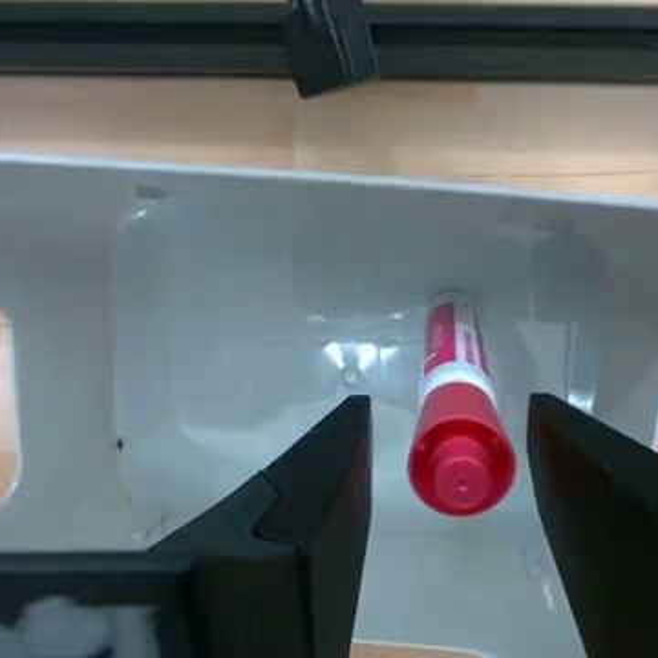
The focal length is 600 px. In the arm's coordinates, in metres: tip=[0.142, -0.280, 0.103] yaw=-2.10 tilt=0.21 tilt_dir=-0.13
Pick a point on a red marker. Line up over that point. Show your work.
Red marker: pixel (456, 392)
Going straight down, the gripper lands at: (464, 426)
Gap right in the image ≈ -0.002 m
Gap up in the image ≈ 0.006 m
Image right, in the arm's axes = (cos(yaw), sin(yaw)) = (cos(-2.10), sin(-2.10)) = (-0.505, -0.863)
Image up, in the arm's axes = (-sin(yaw), cos(yaw)) = (0.863, -0.505)
Move = gap right · image right + gap up · image up = -0.002 · (-0.505, -0.863) + 0.006 · (0.863, -0.505) = (0.006, -0.001) m
Target = tip + move = (0.142, -0.280) + (0.006, -0.001) = (0.148, -0.281) m
Length of the move = √(0.006² + (-0.001)²) = 0.006 m
Lined up to begin with (within 0.02 m)? 0.006 < 0.02, so yes
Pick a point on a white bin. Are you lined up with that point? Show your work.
White bin: pixel (46, 240)
Going straight down, the gripper lands at: (464, 426)
Gap right in the image ≈ -0.124 m
Gap up in the image ≈ 0.033 m
Image right, in the arm's axes = (cos(yaw), sin(yaw)) = (cos(-2.10), sin(-2.10)) = (-0.505, -0.863)
Image up, in the arm's axes = (-sin(yaw), cos(yaw)) = (0.863, -0.505)
Move = gap right · image right + gap up · image up = -0.124 · (-0.505, -0.863) + 0.033 · (0.863, -0.505) = (0.091, 0.090) m
Target = tip + move = (0.142, -0.280) + (0.091, 0.090) = (0.233, -0.190) m
Length of the move = √(0.091² + 0.090²) = 0.128 m
Lined up (within 0.02 m)? 0.128 ≥ 0.02, so no
